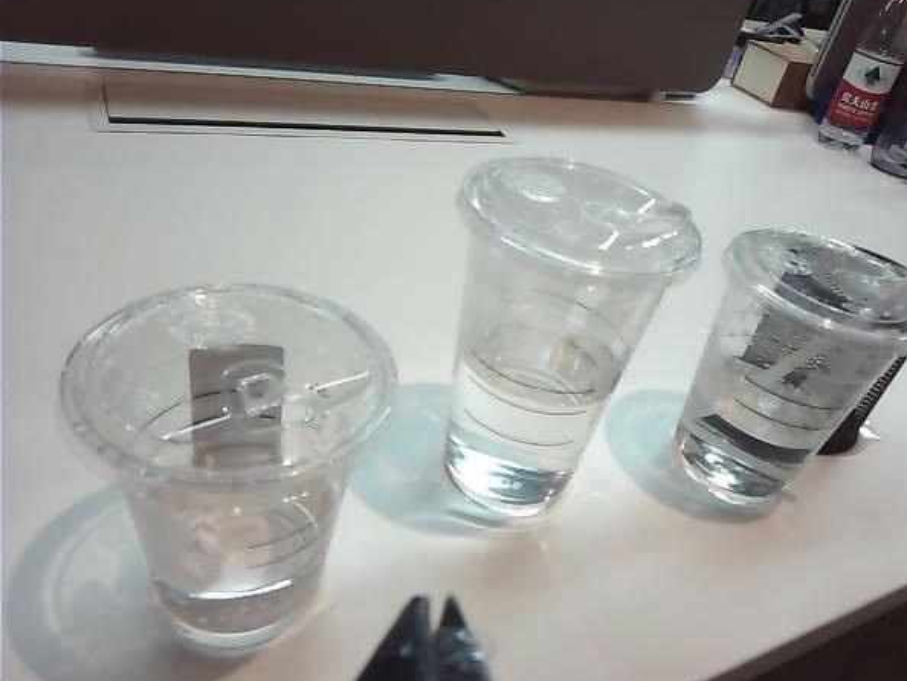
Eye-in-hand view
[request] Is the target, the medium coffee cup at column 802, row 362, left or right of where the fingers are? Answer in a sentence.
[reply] For the medium coffee cup at column 802, row 362, it's right.
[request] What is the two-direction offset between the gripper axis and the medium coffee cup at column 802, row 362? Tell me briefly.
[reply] It's 14 cm right and 7 cm down.
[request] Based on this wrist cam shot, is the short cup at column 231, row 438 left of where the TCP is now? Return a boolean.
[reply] True
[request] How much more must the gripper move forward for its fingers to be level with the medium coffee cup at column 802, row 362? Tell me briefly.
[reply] That'd be 20 cm.
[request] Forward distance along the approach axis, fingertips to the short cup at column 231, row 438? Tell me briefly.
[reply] Looks like 10 cm.
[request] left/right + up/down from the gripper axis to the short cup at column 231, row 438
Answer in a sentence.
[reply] It's 7 cm left and 5 cm down in the gripper's frame.
